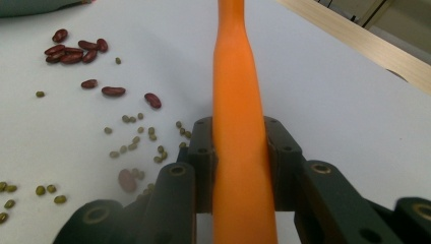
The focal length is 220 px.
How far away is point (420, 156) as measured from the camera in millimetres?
185

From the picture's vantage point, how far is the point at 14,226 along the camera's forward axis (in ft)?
0.383

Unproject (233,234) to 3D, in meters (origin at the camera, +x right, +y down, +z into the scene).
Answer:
(0.006, 0.035, 0.068)

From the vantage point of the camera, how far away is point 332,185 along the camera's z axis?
0.061 metres

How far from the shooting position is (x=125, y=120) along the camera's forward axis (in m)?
0.158

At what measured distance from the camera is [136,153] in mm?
148

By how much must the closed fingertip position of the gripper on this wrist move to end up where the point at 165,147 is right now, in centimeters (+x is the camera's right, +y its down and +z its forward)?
(-4.3, 1.2, 4.1)

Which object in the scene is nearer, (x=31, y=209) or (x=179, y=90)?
(x=31, y=209)

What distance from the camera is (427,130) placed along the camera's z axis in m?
0.203

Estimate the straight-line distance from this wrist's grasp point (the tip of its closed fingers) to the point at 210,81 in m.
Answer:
0.091

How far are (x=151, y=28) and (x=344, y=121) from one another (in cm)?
20.1

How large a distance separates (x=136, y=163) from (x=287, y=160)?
4.11 inches

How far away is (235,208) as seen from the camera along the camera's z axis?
0.234 feet

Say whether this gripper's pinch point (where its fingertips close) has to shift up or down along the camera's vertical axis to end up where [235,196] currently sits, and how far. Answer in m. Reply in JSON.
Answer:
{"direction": "down", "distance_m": 0.018}

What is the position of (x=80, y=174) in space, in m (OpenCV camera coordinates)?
(-0.083, 0.033, 0.136)

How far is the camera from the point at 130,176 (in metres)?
0.138

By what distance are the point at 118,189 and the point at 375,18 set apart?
1.425 metres

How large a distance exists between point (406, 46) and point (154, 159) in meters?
1.430

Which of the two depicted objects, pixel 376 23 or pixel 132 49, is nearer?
pixel 132 49

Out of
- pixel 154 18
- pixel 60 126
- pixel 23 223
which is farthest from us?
pixel 154 18

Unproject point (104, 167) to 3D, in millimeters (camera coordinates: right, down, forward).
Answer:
(-71, 29, 140)

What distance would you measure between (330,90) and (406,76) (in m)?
0.143

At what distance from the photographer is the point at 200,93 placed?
0.184 metres

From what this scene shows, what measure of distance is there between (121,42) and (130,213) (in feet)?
0.595

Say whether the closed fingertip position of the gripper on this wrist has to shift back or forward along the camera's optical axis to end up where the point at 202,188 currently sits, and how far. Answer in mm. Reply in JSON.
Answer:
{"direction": "back", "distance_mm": 37}

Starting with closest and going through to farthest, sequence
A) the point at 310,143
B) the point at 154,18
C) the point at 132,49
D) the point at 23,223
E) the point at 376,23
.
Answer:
1. the point at 23,223
2. the point at 310,143
3. the point at 132,49
4. the point at 154,18
5. the point at 376,23
